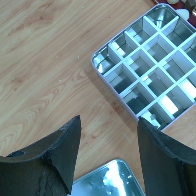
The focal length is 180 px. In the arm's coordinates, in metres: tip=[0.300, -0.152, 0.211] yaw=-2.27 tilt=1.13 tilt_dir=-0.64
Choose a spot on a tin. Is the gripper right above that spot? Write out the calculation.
Tin: pixel (158, 64)
Spot straight below the gripper: (122, 133)
Error right in the image: about 0.067 m
Error up in the image: about 0.113 m
Image right, in the arm's axes = (cos(yaw), sin(yaw)) = (cos(-2.27), sin(-2.27)) = (-0.644, -0.765)
Image up, in the arm's axes = (-sin(yaw), cos(yaw)) = (0.765, -0.644)
Move = error right * image right + error up * image up = 0.067 * (-0.644, -0.765) + 0.113 * (0.765, -0.644) = (0.043, -0.124) m
Goal = tip + move = (0.300, -0.152) + (0.043, -0.124) = (0.343, -0.276) m
Distance to move = sqrt(0.043^2 + (-0.124)^2) = 0.131 m
Lined up (within 0.02 m)? 0.131 >= 0.02, so no
